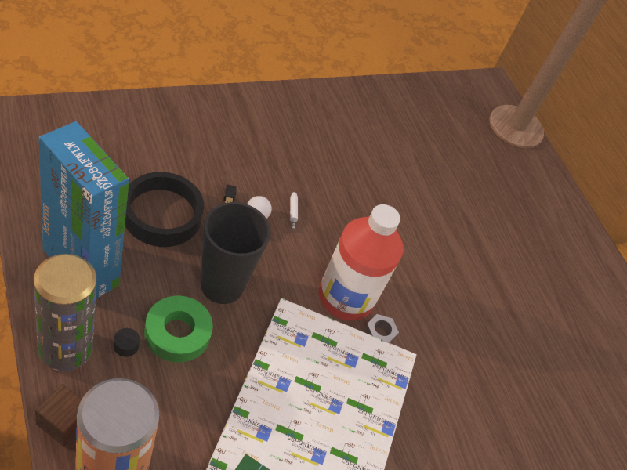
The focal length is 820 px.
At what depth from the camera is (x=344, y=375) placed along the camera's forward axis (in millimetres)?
859

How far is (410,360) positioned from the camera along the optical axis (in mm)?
889

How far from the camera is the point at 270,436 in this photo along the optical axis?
2.620 ft

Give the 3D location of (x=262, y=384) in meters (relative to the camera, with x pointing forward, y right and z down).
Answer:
(0.830, -0.052, 0.151)

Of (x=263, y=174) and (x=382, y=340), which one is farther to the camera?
(x=263, y=174)

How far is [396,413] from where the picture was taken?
846mm

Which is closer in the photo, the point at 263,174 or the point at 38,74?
the point at 263,174

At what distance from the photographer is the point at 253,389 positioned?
82.4cm

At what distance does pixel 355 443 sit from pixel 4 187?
483 mm

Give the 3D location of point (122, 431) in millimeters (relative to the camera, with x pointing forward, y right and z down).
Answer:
(663, -154, 159)

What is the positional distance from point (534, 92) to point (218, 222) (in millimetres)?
521

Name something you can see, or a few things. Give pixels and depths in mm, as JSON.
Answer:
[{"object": "plug", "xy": [230, 193], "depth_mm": 984}, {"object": "block", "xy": [59, 415], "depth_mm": 748}, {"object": "cup", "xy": [233, 236], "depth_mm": 887}]

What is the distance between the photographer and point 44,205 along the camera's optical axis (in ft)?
2.70

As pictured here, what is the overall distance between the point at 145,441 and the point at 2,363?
90.4 cm

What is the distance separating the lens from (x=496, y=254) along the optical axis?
1.04 meters

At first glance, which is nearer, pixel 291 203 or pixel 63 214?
pixel 63 214

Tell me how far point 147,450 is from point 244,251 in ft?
0.89

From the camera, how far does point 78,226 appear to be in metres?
0.78
